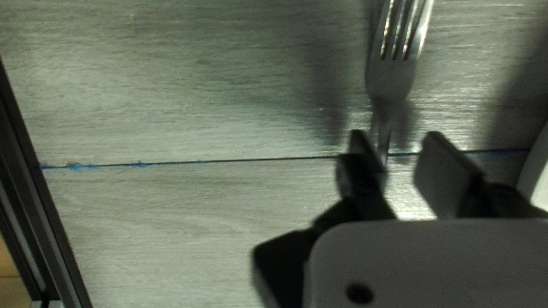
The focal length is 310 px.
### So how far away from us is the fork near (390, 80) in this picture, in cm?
Somewhere near 15 cm.

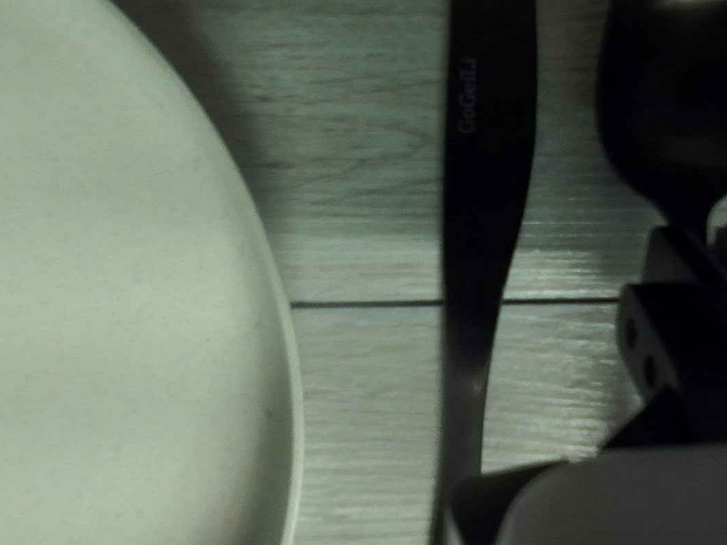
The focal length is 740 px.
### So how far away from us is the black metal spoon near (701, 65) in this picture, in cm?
Somewhere near 14 cm.

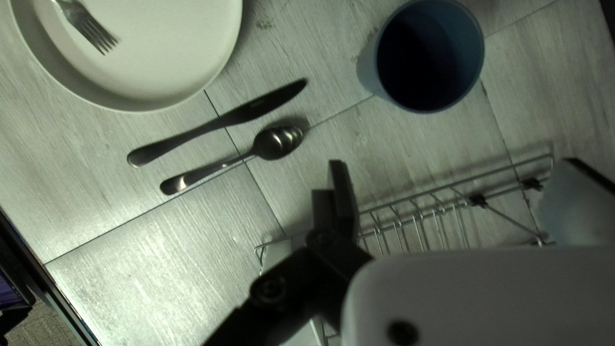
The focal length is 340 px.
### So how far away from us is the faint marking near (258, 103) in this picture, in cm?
Somewhere near 42 cm.

